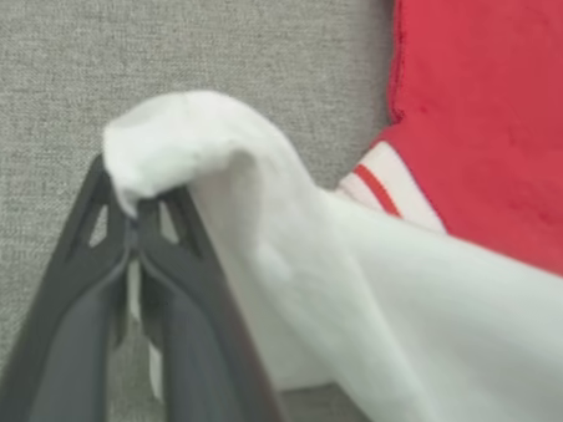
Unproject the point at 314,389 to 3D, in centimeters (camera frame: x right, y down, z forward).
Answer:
(0.6, 3.7, 14.0)

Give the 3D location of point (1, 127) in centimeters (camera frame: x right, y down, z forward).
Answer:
(-6.7, -2.0, 13.8)

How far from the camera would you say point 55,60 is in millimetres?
151

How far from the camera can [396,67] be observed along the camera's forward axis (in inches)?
7.07

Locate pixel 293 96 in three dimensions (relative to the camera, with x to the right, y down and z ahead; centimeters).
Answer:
(0.3, -3.1, 16.9)

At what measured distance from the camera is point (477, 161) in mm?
174

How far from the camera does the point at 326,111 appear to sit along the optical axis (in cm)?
17.0

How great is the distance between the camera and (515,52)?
0.201 m

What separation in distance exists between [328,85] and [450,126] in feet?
0.109

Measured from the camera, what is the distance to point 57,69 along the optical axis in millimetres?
150

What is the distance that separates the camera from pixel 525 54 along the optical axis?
0.201m

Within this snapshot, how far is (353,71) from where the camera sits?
7.04 inches

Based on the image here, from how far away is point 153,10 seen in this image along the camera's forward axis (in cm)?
16.9
